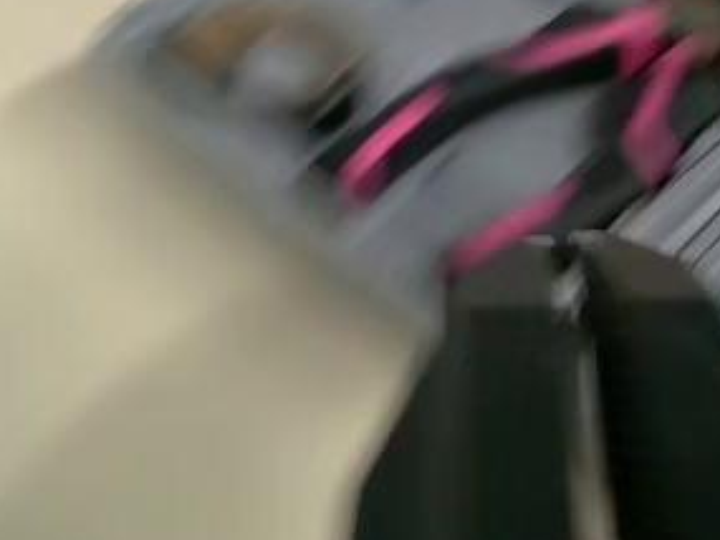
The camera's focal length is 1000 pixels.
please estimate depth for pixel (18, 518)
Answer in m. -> 0.155 metres.
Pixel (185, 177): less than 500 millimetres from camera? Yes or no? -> Yes.
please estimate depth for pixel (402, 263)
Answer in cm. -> 18.1 centimetres.
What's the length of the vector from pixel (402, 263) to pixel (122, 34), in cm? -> 8.9 centimetres.
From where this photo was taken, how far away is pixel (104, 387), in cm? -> 16.9 centimetres.
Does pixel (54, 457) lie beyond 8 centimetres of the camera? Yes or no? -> Yes.
